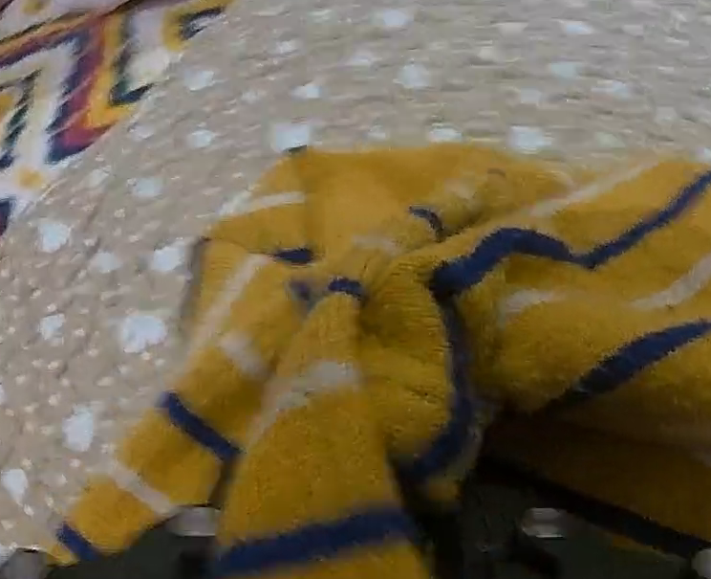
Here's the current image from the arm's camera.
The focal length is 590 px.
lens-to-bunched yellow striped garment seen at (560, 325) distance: 10.4 cm
